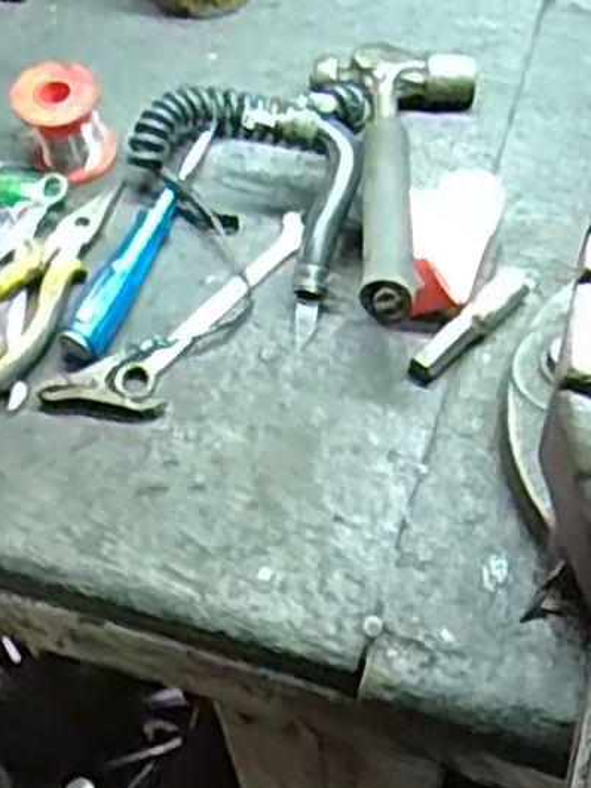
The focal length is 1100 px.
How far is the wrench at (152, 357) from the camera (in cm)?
63.2
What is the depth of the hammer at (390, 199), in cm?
63.9
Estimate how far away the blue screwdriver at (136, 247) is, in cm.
66.2
